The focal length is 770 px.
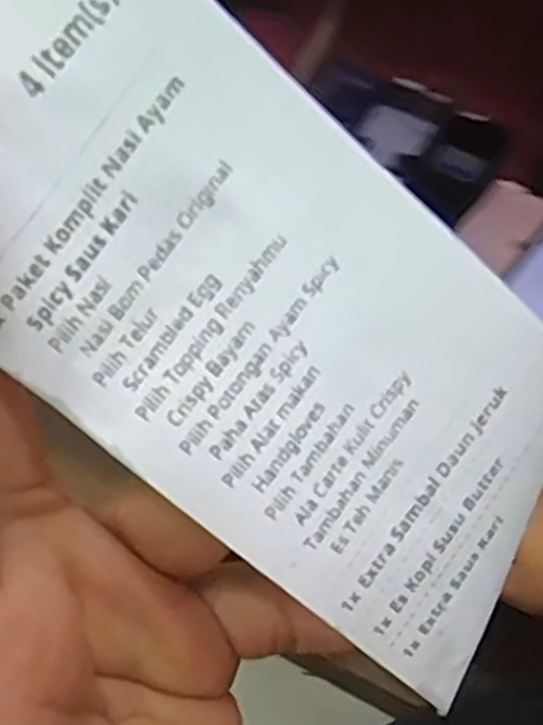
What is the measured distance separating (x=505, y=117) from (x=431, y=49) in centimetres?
36.1

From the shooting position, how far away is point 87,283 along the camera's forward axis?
0.339ft

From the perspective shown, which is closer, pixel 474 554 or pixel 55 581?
pixel 55 581

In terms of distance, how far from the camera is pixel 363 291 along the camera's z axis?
110 mm

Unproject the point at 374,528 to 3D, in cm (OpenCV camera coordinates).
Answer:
(1.5, 2.4, 11.1)

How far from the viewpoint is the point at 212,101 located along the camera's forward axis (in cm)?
10.6

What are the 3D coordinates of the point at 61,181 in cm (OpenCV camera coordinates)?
(-2.7, -2.3, 10.2)

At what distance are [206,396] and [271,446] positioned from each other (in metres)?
0.011

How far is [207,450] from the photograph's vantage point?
0.103 m

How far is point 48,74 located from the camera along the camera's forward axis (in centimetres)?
10.2

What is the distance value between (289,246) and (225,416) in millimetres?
25

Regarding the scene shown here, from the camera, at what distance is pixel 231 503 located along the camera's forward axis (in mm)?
104

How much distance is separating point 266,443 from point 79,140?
0.047 m

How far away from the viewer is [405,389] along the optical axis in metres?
0.112

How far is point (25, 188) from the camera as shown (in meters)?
0.102

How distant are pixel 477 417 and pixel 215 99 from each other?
0.058 meters

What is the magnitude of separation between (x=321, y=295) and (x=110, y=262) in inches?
1.14

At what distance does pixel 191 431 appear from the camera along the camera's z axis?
0.339ft

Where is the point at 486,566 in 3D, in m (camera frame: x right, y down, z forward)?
(0.034, 0.032, 0.120)
